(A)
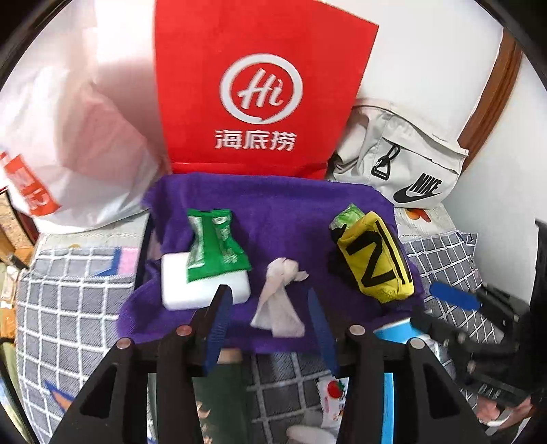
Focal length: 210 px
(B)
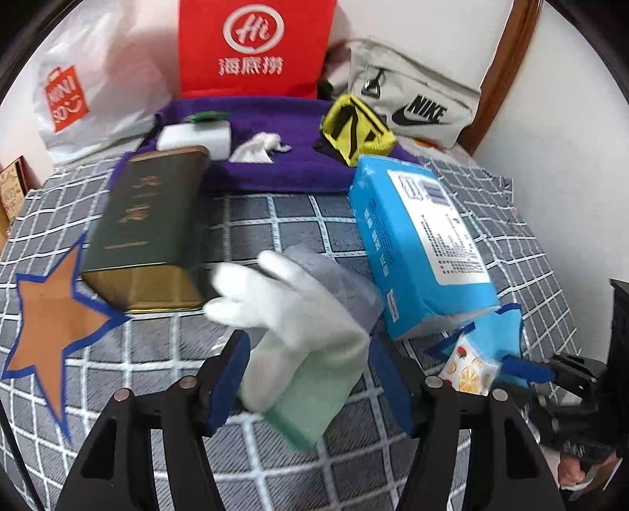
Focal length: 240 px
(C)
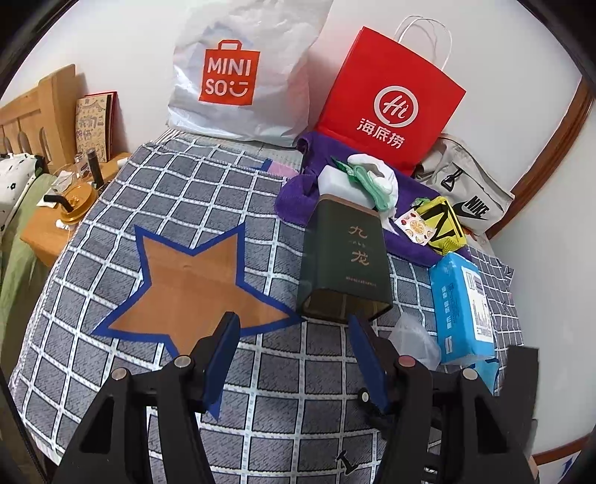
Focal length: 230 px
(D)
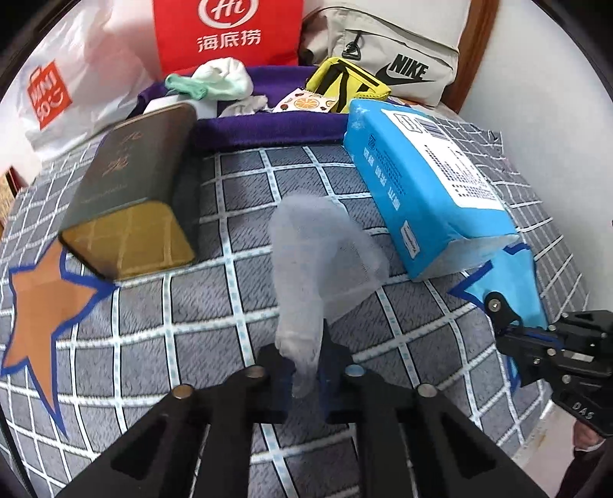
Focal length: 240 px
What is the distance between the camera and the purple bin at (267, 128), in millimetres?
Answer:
181 mm
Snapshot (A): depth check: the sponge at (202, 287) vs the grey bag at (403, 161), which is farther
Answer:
The grey bag
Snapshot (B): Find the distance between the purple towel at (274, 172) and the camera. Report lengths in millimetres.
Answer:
206 mm
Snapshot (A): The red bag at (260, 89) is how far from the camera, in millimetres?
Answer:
177 mm
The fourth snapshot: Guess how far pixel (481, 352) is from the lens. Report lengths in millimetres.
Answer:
125 mm
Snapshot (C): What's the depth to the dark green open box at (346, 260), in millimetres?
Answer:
197 mm
